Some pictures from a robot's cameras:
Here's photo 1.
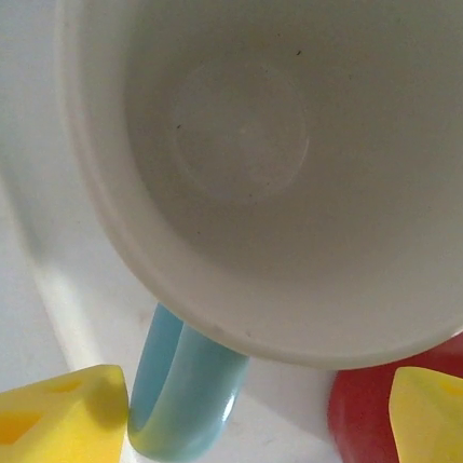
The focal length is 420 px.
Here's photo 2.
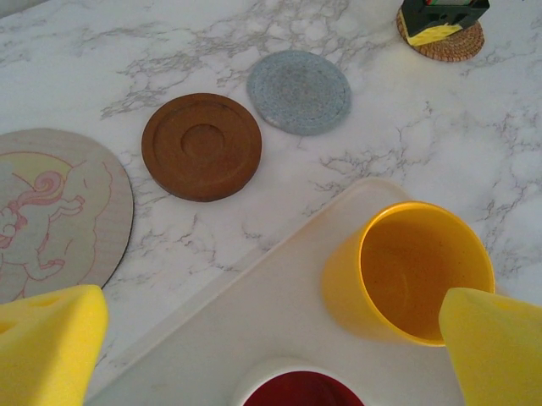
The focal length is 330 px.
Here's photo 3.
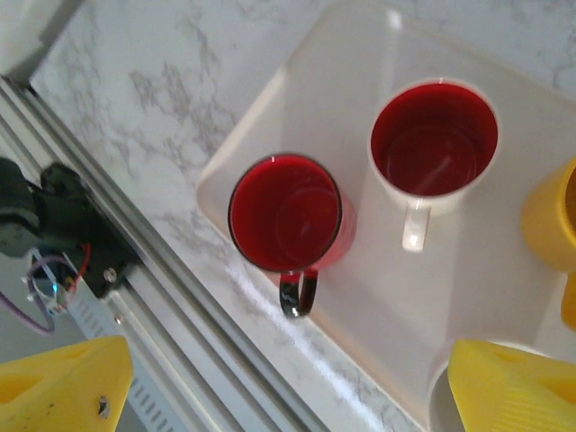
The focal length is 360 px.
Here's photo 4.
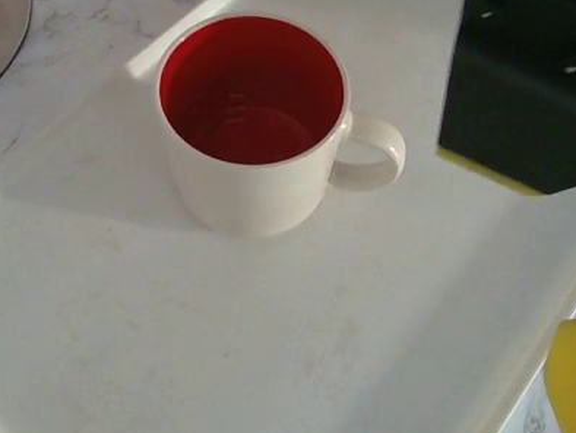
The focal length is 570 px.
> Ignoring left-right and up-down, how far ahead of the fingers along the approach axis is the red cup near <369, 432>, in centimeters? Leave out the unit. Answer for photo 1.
3.2
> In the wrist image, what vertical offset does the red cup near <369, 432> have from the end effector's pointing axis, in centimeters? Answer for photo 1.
down 5.5
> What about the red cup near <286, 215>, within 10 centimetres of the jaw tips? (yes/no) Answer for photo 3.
no
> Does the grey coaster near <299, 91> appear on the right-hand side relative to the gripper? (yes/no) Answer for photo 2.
yes
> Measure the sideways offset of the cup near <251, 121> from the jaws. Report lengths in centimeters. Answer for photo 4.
left 0.5
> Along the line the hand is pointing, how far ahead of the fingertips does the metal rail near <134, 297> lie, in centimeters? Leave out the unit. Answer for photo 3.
25.7
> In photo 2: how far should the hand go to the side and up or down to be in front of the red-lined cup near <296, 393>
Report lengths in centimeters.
right 1.7, down 16.2
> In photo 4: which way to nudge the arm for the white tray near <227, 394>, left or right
left
